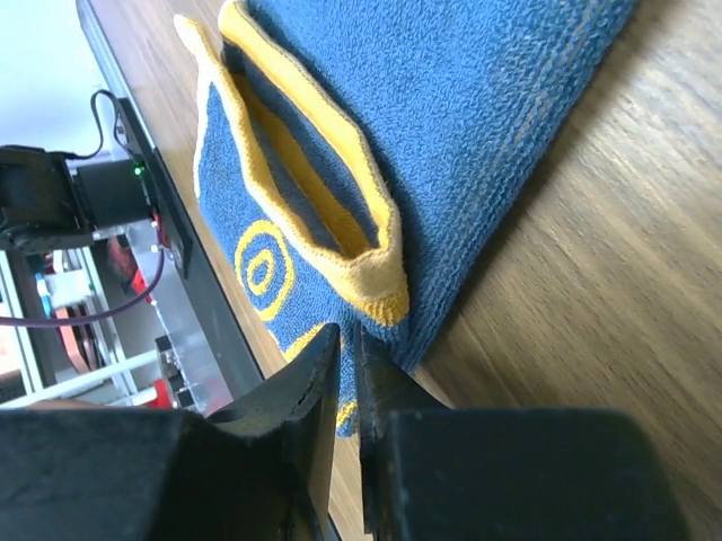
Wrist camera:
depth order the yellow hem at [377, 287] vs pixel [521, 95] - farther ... The yellow hem at [377, 287].
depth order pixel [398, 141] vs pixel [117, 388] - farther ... Pixel [117, 388].
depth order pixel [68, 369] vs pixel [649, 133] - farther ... Pixel [68, 369].
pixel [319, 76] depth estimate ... 13 cm.
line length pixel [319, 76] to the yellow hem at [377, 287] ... 6 cm.
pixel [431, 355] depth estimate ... 14 cm.
